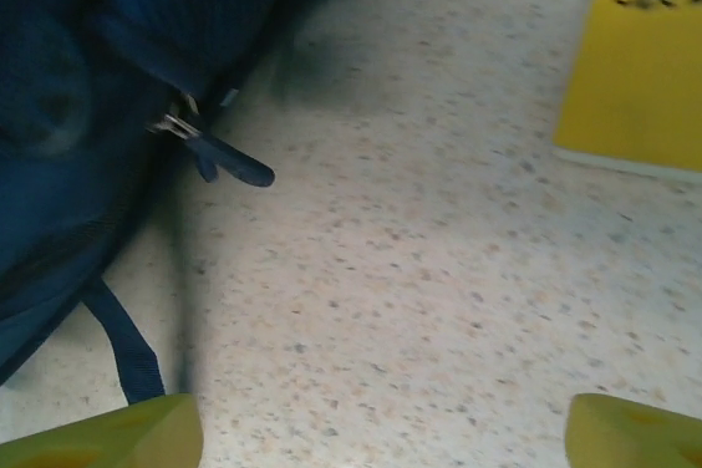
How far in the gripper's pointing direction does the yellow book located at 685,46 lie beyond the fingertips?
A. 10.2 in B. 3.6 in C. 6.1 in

B. 3.6 in

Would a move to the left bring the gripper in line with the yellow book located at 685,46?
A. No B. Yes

A. No

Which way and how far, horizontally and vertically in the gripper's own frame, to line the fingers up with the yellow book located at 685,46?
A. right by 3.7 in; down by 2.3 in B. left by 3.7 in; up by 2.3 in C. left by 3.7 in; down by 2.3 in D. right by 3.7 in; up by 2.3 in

D. right by 3.7 in; up by 2.3 in

